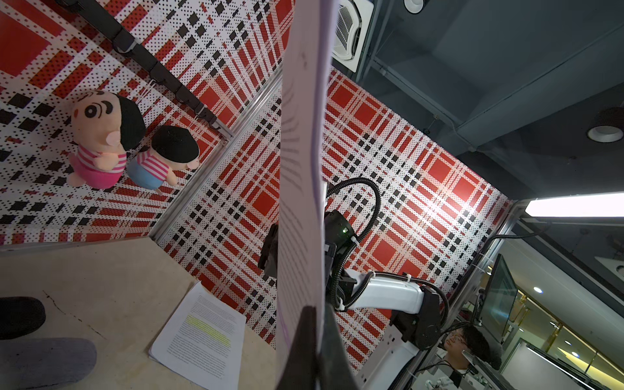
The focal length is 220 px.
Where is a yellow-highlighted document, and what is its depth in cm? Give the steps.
Pixel: (198, 344)
Endpoints: (171, 317), (240, 363)
Span in the image = sqrt((240 - 171)**2 + (363 - 317)**2) = 83 px
Actual span ~ 21.6 cm
Depth = focal length * actual span / span in the image = 220 * 21.6 / 83 = 57.3 cm
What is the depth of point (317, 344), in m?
0.071
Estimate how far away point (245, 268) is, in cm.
84.6
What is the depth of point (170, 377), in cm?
44.3
